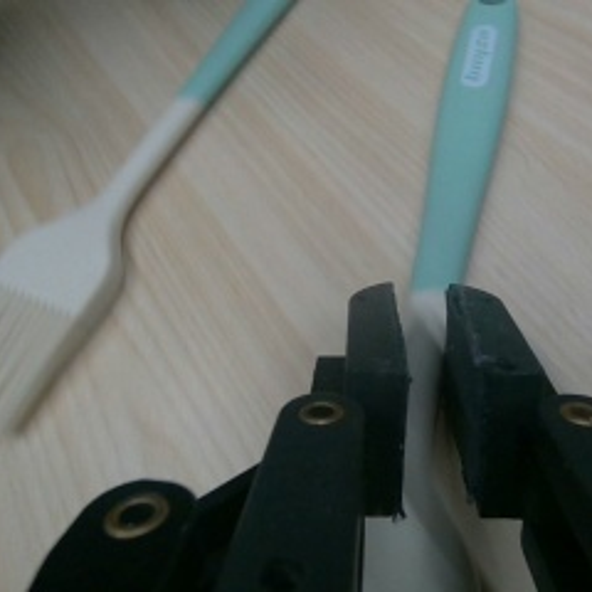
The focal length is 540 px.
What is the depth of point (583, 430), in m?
0.065
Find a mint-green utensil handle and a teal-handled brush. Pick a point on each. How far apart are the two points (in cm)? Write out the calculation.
Mint-green utensil handle: at (474, 94), depth: about 14.2 cm
Teal-handled brush: at (28, 316), depth: about 12.5 cm
Difference across the image: about 12.2 cm
Depth difference = 14.2 - 12.5 = 1.7 cm
Straight-line distance = sqrt(difference across the image^2 + depth difference^2) = sqrt(12.2^2 + 1.7^2) = 12.3 cm
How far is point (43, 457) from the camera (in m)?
0.116
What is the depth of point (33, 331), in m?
0.123
